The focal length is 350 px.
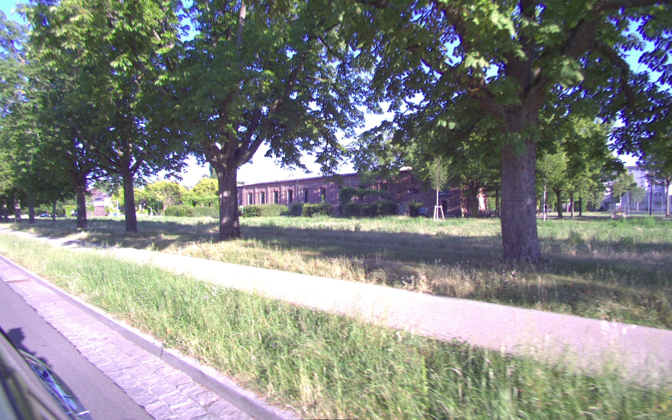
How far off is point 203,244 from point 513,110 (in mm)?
9576

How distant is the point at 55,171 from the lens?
2911 cm

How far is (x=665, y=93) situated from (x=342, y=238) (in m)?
9.02

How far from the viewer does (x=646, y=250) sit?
8.08 m

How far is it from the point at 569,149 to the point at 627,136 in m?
1.23

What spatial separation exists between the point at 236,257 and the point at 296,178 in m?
57.0

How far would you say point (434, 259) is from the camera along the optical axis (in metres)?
6.97

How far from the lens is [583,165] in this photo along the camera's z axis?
9342mm

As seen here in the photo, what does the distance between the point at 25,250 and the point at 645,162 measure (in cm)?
4219

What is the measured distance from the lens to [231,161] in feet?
42.5

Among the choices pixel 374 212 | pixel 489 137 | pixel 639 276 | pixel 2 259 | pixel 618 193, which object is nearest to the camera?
pixel 639 276

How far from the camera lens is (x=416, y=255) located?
7592 millimetres

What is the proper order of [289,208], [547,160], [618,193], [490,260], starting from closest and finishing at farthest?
[490,260], [547,160], [618,193], [289,208]

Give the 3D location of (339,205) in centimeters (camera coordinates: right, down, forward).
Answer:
(124, -43, 4945)

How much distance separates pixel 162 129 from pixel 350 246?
10.6 meters

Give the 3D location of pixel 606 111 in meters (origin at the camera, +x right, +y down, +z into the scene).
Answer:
(5.82, -1.99, 7.37)

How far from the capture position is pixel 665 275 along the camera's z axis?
4.97m

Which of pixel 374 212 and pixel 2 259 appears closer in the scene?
pixel 2 259

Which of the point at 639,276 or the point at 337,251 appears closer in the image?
the point at 639,276

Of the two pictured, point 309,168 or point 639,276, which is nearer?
point 639,276

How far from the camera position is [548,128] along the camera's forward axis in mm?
7274

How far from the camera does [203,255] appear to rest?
1000 centimetres

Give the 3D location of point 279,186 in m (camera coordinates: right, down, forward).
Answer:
(-10.10, -4.41, 69.04)
